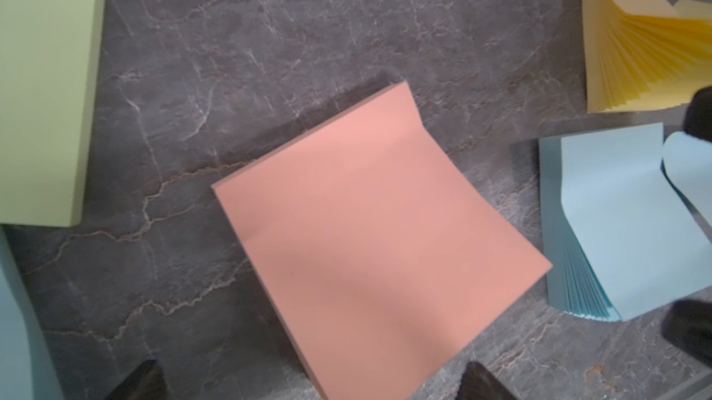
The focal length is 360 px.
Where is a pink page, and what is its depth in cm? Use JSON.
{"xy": [389, 262], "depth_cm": 11.0}
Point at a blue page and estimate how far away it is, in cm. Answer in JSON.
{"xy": [655, 259], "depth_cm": 16.0}
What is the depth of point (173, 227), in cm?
11.2
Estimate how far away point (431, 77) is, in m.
0.15
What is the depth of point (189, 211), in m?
0.11
